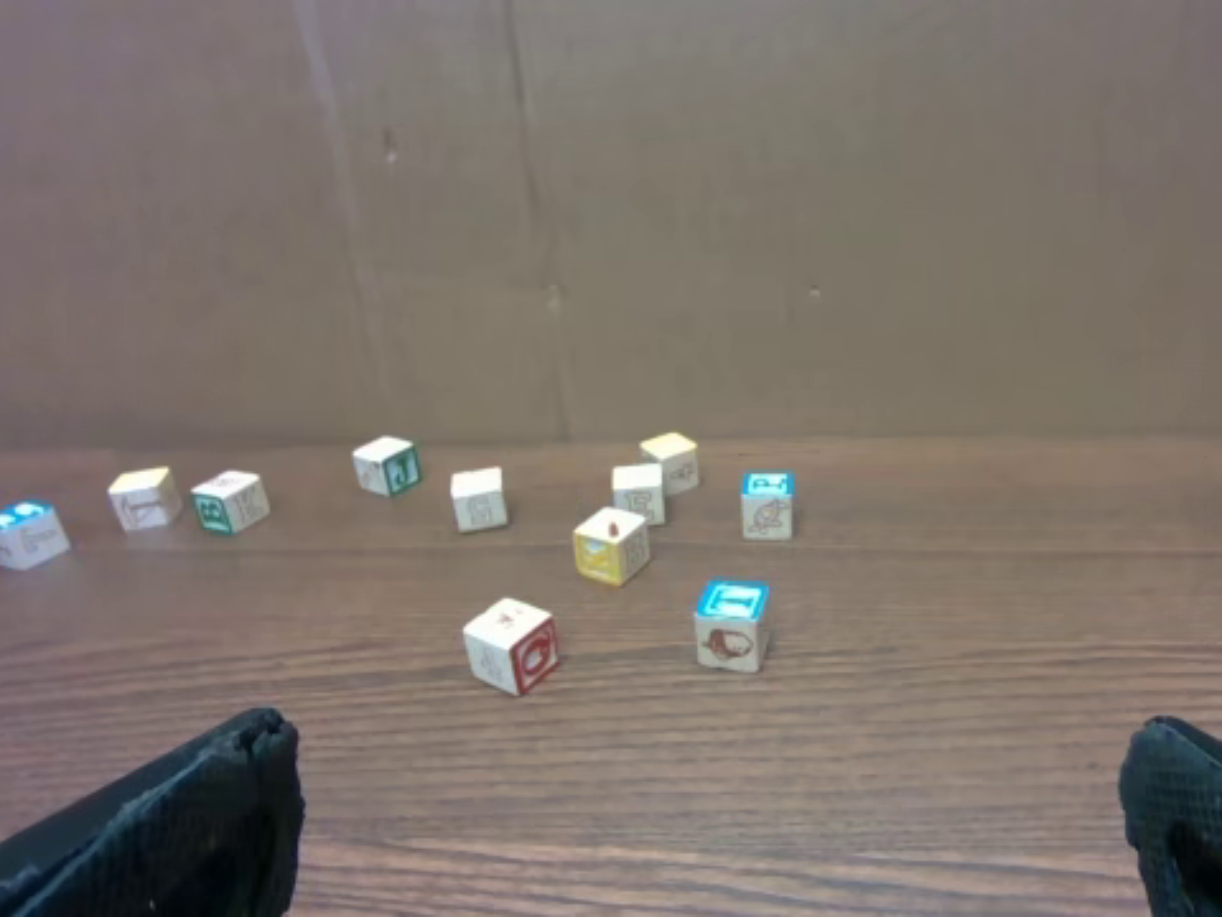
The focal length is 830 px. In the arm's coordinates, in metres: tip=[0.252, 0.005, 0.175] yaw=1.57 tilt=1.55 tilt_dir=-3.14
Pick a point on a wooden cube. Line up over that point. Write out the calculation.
Wooden cube: pixel (510, 638)
Where the gripper would land: below the image
Offset right in the image ≈ -0.110 m
Offset up in the image ≈ 0.233 m
Image right, in the arm's axes = (cos(yaw), sin(yaw)) = (cos(1.57), sin(1.57)) = (0.001, 1.000)
Image up, in the arm's axes = (-sin(yaw), cos(yaw)) = (-1.000, 0.001)
Move = offset right * image right + offset up * image up = -0.110 * (0.001, 1.000) + 0.233 * (-1.000, 0.001) = (-0.233, -0.110) m
Goal = tip + move = (0.252, 0.005) + (-0.233, -0.110) = (0.019, -0.105) m
Length of the move = sqrt((-0.233)^2 + (-0.110)^2) = 0.258 m
Already lined up (within 0.02 m)? 0.258 >= 0.02, so no
